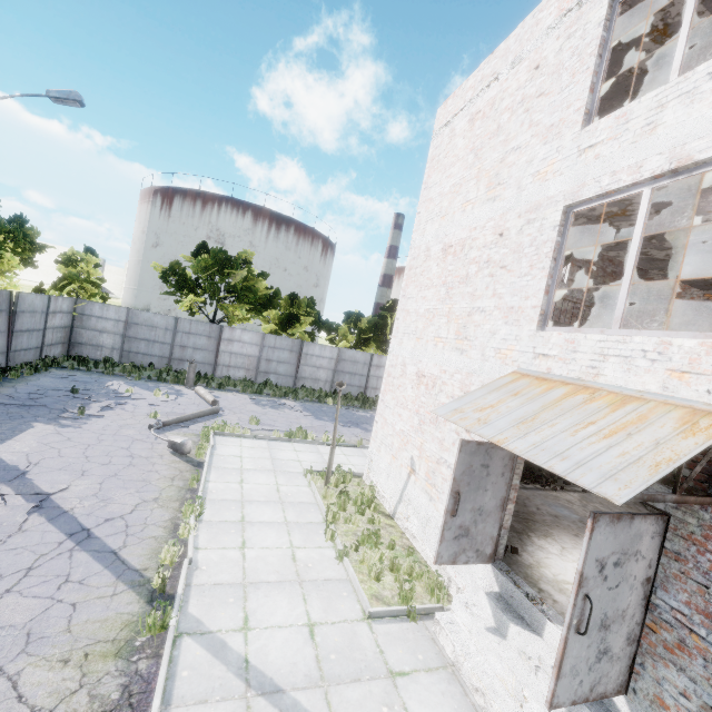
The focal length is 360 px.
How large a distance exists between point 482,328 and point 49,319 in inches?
902

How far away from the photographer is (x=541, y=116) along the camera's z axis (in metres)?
7.06

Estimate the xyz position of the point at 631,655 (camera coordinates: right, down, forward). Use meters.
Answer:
(3.17, 3.45, 4.10)

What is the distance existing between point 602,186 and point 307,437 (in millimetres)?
12705

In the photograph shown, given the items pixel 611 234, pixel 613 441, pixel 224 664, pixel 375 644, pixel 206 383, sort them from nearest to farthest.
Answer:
pixel 613 441
pixel 224 664
pixel 375 644
pixel 611 234
pixel 206 383

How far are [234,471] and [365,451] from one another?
612 cm

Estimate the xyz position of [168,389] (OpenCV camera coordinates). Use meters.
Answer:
(-10.01, 1.81, 19.02)

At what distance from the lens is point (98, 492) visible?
8.26m

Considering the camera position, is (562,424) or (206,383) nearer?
(562,424)

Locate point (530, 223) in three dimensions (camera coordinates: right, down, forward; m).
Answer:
(3.35, -2.56, 6.85)

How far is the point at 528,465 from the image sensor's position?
44.5ft

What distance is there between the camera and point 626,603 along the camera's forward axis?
397cm

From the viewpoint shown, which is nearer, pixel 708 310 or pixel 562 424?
pixel 562 424

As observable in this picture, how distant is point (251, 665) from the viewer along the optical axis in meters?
4.86

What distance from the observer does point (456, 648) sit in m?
5.52

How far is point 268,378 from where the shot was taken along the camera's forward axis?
2658cm

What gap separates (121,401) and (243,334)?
11012 mm

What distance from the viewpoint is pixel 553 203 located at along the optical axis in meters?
6.39

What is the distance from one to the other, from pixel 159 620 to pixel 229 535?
7.71 feet

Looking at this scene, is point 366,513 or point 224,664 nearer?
point 224,664

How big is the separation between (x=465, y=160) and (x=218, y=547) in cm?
1090

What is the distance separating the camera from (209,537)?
7406mm

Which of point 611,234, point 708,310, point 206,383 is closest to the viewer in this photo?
point 611,234
